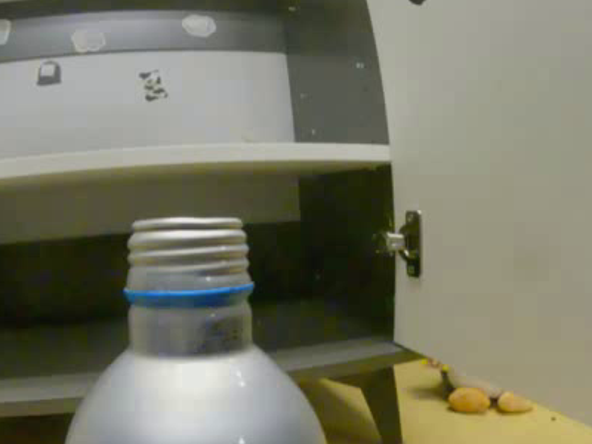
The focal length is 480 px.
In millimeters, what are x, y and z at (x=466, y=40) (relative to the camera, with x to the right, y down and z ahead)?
(123, -145, 295)

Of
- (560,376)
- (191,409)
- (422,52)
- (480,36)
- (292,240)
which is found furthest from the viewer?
(292,240)

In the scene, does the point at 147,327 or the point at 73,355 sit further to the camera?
the point at 73,355

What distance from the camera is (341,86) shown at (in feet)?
1.728

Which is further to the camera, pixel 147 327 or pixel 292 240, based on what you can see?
pixel 292 240

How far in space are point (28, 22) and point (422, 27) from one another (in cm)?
50.9

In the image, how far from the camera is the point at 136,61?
590mm

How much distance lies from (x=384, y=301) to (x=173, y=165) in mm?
225

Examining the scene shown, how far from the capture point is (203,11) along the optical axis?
24.54 inches

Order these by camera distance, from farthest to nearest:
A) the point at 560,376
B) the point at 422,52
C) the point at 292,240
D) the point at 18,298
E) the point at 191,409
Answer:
1. the point at 292,240
2. the point at 18,298
3. the point at 422,52
4. the point at 560,376
5. the point at 191,409

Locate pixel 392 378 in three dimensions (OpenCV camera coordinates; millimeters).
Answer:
(89, 150, 388)

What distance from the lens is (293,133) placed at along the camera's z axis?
67.4 cm

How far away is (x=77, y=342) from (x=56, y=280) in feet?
0.464

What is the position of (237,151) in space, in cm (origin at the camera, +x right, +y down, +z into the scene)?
(-4.2, -6.0, 34.9)

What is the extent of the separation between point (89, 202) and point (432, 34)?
1.375 feet

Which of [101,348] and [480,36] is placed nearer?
[480,36]

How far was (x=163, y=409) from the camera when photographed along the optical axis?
0.077m

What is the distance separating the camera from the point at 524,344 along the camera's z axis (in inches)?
10.19

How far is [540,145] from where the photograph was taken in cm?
25.1

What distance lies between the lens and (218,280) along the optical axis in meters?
0.088

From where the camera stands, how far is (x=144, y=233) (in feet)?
0.292

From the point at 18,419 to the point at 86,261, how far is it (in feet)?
0.749
